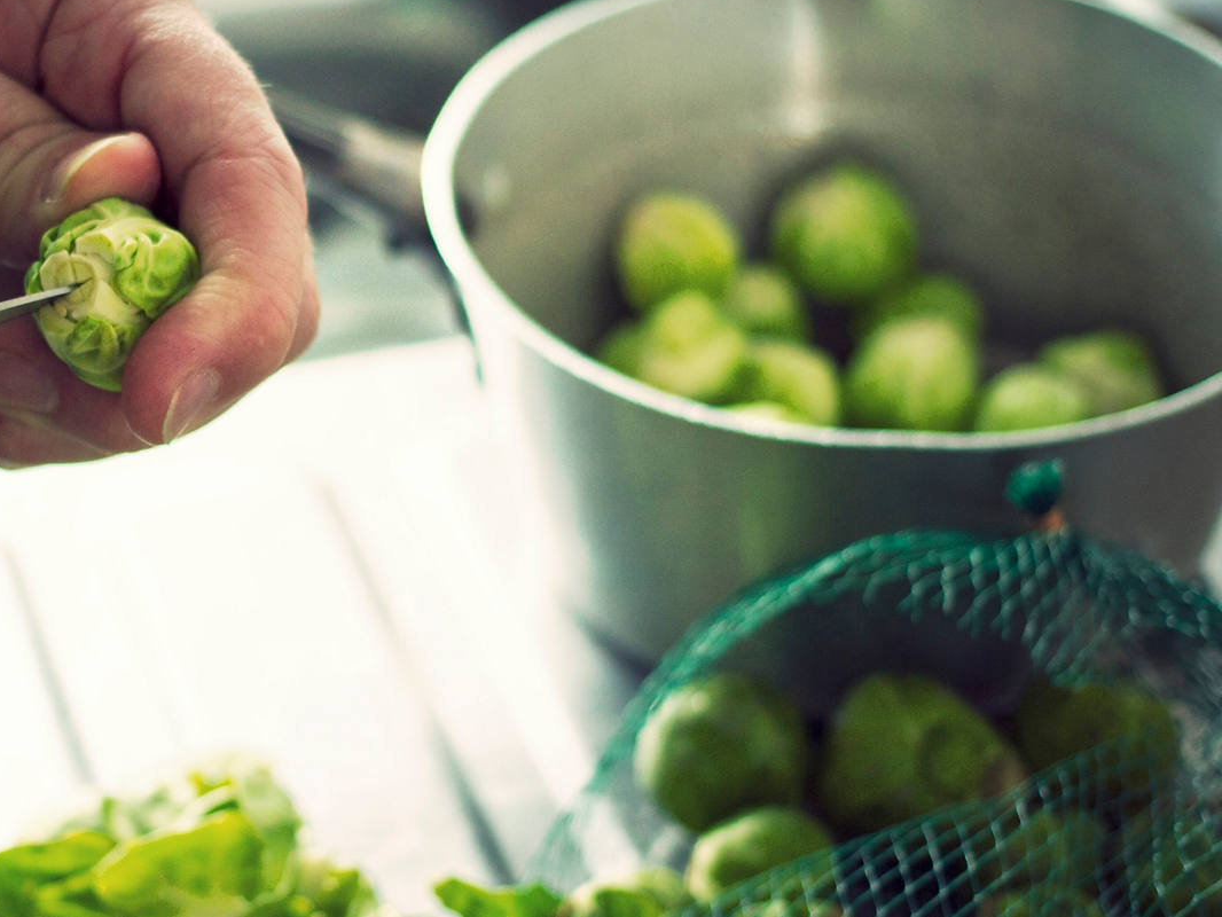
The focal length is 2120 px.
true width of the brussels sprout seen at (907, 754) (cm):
3
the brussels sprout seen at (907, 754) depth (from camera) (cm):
45
